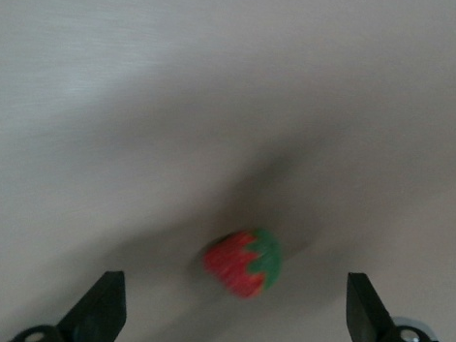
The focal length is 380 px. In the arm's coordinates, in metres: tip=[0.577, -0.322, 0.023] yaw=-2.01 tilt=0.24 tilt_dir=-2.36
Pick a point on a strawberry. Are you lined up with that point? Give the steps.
Strawberry: pixel (243, 264)
Going straight down, the gripper lands at: (234, 273)
Gap right in the picture ~ 0.005 m
Gap up in the picture ~ 0.004 m
Picture right, in the arm's axes = (cos(yaw), sin(yaw)) = (cos(-2.01), sin(-2.01)) = (-0.425, -0.905)
Picture up, in the arm's axes = (-sin(yaw), cos(yaw)) = (0.905, -0.425)
Move = gap right * picture right + gap up * picture up = 0.005 * (-0.425, -0.905) + 0.004 * (0.905, -0.425) = (0.001, -0.006) m
Target = tip + move = (0.577, -0.322) + (0.001, -0.006) = (0.578, -0.328) m
Length of the move = sqrt(0.001**2 + (-0.006)**2) = 0.006 m
Lined up (within 0.02 m)? 0.006 < 0.02, so yes
